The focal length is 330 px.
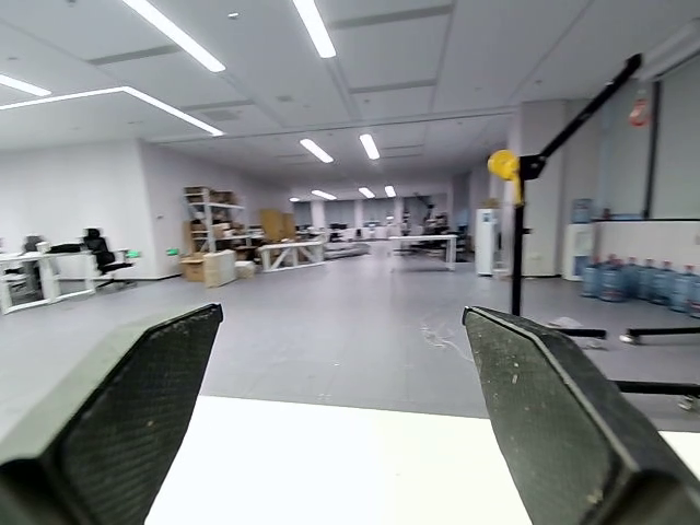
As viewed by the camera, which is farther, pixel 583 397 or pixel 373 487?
pixel 373 487

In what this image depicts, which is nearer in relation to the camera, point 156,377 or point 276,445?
point 156,377

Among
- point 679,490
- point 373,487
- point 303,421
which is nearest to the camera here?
point 679,490

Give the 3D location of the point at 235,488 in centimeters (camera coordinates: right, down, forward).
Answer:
(-12.3, 21.8, 36.0)

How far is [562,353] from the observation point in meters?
0.062

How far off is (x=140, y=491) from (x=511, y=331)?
0.080 meters

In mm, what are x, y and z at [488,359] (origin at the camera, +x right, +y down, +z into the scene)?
(35, 18, 84)

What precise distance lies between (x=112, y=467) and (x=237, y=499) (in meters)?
0.355

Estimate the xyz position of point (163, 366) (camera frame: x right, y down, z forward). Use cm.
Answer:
(-3.8, 1.7, 6.9)

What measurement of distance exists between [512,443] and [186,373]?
0.075m

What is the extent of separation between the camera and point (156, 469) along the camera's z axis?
0.219ft

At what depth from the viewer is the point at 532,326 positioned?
0.070 meters

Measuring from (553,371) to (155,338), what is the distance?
0.076 meters

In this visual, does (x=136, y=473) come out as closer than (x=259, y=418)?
Yes

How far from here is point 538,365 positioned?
6.3 cm

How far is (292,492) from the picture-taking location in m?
0.350

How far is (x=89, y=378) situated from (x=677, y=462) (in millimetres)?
88

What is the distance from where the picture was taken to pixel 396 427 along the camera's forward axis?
0.455 m

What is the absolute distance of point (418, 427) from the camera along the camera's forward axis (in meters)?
0.454

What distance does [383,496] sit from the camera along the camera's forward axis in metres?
0.343

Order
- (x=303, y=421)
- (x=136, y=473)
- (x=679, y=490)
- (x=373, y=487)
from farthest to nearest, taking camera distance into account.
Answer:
(x=303, y=421) → (x=373, y=487) → (x=136, y=473) → (x=679, y=490)

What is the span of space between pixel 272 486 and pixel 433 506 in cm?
16.9

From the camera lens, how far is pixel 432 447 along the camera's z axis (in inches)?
16.23
